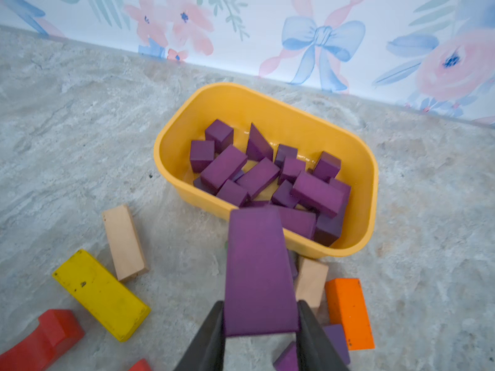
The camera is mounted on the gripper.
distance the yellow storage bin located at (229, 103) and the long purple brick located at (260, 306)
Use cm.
About 26.4 centimetres apart.

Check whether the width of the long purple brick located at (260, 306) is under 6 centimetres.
Yes

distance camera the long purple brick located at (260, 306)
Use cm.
Looks like 8.6 centimetres.

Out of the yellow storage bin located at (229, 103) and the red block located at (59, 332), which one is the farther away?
The farther one is the yellow storage bin.

